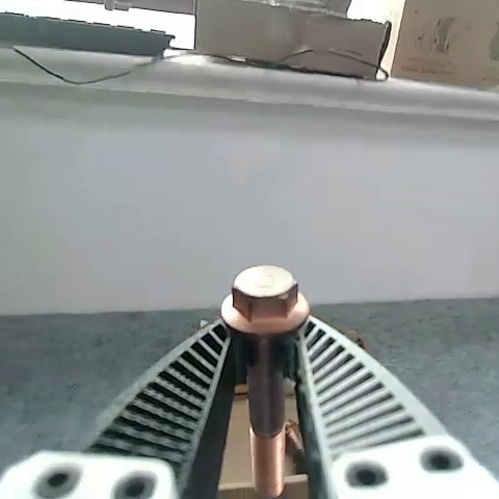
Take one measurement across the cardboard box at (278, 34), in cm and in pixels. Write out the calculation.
Physical size: about 17.8 cm
Edges: (196, 21), (385, 51)
Apparent size = sqrt((385 - 196)^2 + (51 - 21)^2) = 191 px
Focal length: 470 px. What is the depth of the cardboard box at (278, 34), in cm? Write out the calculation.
Depth = focal length * physical size / apparent size = 470 * 17.8 / 191 = 43.8 cm
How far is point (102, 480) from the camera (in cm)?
7.1
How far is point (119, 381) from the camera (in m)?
0.43
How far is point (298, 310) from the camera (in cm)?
12.2
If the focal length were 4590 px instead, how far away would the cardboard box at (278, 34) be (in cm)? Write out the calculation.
Depth = focal length * physical size / apparent size = 4590 * 17.8 / 191 = 427.8 cm
